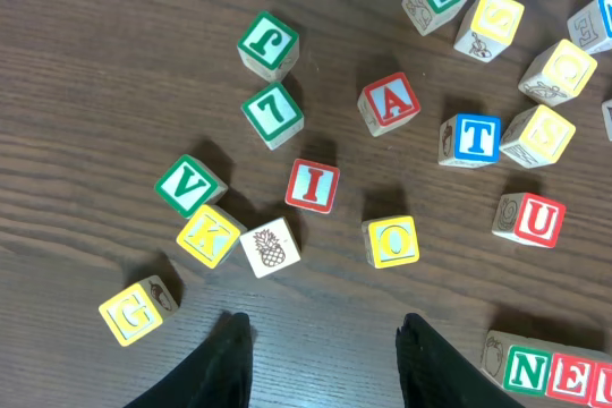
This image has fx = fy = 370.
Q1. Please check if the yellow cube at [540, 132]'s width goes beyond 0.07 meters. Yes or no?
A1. No

